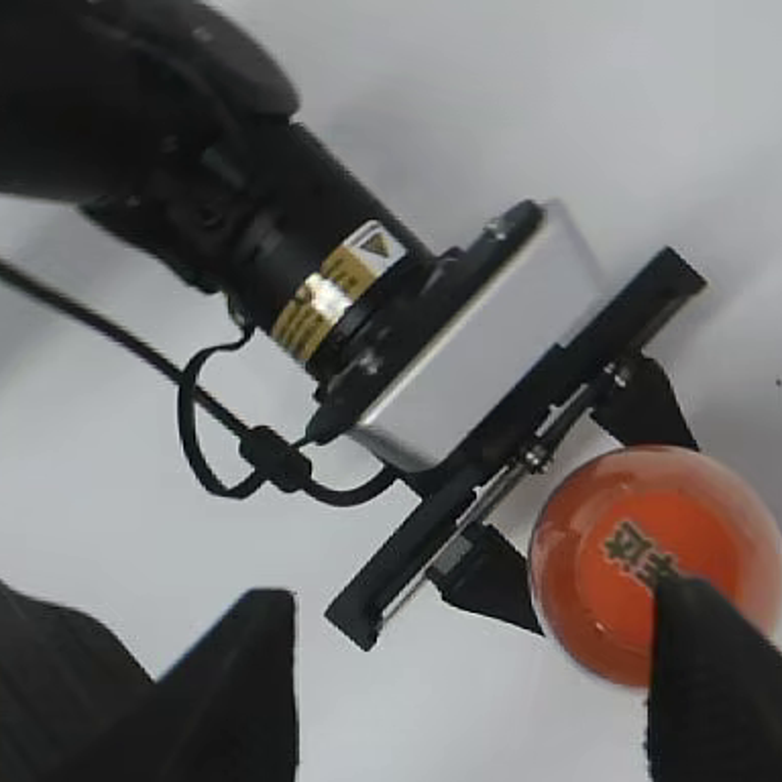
The gripper needs to line up with the cap at (650,552); what side-to-side move does that take in cm? -> From here, 3.2 cm to the right.
How far forward along the approach axis does the cap at (650,552) sit relative to the gripper's fingertips in cm? -> 5.7 cm in the pointing direction.
